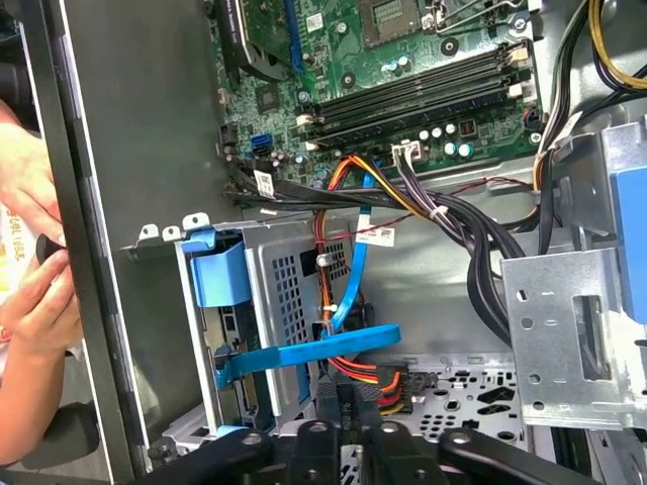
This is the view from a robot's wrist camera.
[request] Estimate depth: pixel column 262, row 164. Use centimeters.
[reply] ~31.9 cm
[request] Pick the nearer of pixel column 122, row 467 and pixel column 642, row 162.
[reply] pixel column 642, row 162
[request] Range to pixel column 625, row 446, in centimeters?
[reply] ~14.8 cm
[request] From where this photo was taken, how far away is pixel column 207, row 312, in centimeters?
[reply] ~21.0 cm
